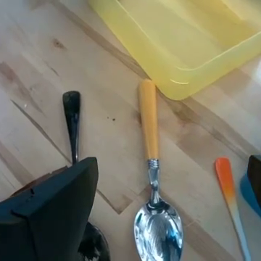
Image-frame vertical shift to point the fingers at the yellow-handled spoon at 153,178 - down
the yellow-handled spoon at 153,178 depth along approach from the gripper tips - 10 cm
left/right shift for the black utensil at 71,120 - left by 10 cm
the yellow-handled spoon at 153,178 left or right of hand - left
fingertips to the black utensil at 71,120 along approach axis - 13 cm
